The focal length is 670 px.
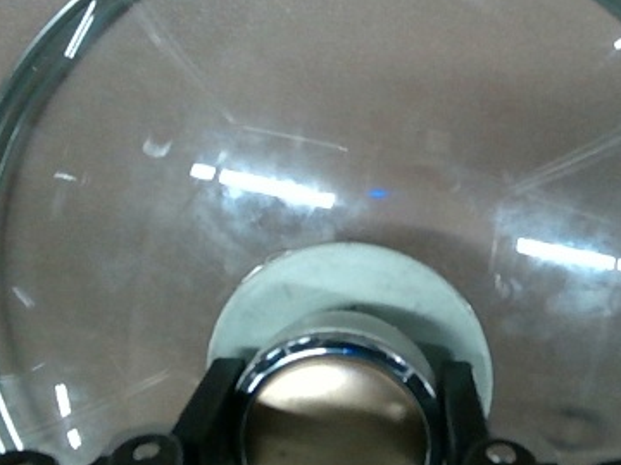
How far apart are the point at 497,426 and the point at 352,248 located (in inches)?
3.42

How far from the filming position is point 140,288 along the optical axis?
0.212 metres

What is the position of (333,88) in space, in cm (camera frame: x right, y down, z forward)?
(0.7, -4.1, 18.8)

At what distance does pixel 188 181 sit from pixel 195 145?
0.036ft

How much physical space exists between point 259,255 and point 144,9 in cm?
7.9

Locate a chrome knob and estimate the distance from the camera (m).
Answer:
[337, 429], 0.136 m

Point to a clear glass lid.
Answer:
[370,195]

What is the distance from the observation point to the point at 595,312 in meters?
0.192

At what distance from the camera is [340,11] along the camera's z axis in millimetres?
181

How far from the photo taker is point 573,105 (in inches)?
6.97

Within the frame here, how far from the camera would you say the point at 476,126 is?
0.602 ft

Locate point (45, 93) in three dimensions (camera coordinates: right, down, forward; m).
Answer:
(-0.076, -0.040, 0.198)

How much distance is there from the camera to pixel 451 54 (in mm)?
179

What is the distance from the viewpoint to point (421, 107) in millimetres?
185

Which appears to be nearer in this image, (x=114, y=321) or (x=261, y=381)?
(x=261, y=381)

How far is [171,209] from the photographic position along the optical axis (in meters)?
0.202

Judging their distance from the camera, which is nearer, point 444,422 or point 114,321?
point 444,422

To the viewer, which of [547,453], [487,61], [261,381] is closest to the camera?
[261,381]

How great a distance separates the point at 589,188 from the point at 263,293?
96 mm
